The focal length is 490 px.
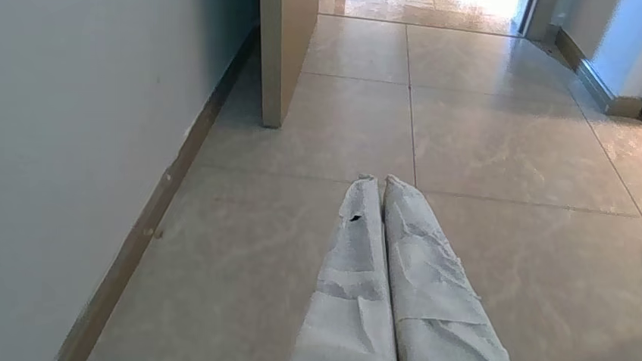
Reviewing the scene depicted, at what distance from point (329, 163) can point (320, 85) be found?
46.5cm

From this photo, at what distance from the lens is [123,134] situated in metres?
0.946

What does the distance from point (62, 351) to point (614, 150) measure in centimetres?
158.7

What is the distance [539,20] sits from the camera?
220.9cm

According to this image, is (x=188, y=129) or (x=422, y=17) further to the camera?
(x=422, y=17)

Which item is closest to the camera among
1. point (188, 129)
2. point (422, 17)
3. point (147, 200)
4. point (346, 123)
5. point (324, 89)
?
point (147, 200)

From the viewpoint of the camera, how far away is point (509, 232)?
3.933 feet

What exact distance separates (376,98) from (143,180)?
2.923 feet

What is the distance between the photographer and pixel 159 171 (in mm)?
1146

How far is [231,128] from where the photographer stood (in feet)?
4.864

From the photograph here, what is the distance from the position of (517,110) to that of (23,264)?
1527 millimetres

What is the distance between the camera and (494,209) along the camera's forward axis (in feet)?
4.153

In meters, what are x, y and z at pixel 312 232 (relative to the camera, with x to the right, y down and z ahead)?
(-0.019, 0.125, 1.153)

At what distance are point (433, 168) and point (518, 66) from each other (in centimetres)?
87.8

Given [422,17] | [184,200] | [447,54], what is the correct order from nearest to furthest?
1. [184,200]
2. [447,54]
3. [422,17]

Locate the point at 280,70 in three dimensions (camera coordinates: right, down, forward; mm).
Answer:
(-110, -300, 1388)

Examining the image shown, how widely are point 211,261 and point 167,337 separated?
8.00 inches

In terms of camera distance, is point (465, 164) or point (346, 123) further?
point (346, 123)

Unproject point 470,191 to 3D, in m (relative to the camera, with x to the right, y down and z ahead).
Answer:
(0.402, 0.030, 1.318)

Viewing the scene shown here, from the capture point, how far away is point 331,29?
2.161m

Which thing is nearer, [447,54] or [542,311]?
[542,311]

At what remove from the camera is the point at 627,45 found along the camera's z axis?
1673 millimetres

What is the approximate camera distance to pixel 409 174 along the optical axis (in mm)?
1337
